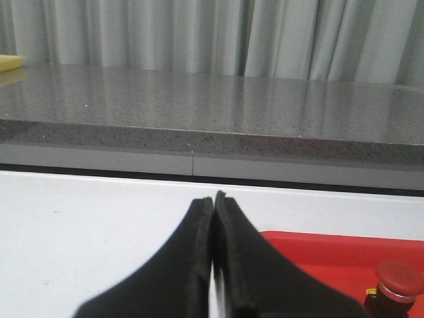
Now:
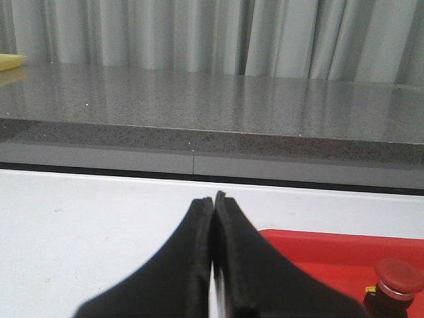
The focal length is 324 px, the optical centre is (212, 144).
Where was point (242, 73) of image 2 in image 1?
[241, 74]
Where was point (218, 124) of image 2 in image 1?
[217, 125]
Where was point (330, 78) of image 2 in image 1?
[330, 79]
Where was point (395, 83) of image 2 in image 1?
[395, 84]
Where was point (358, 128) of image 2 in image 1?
[357, 129]
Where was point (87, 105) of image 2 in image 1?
[86, 105]
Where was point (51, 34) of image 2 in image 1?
[50, 35]
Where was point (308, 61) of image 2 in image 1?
[308, 62]
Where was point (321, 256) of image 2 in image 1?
[321, 258]
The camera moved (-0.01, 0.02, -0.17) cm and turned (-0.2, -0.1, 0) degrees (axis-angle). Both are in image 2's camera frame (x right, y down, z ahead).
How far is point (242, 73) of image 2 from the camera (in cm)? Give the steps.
In image 1: (241, 74)
Lens distortion: small
Corrected for the turn = (241, 74) rotated by (0.2, 0.1, 0) degrees = (242, 73)
Shift in x = 242 - 242 = 0 px, too small to triangulate
Depth by eye ≈ 115.4 cm
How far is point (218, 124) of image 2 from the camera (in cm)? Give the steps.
In image 1: (217, 125)
Lens distortion: small
Corrected for the turn = (217, 125) rotated by (0.2, 0.1, 0) degrees = (218, 124)
Shift in x = 218 - 218 = 0 px, too small to triangulate
Depth by eye ≈ 57.2 cm
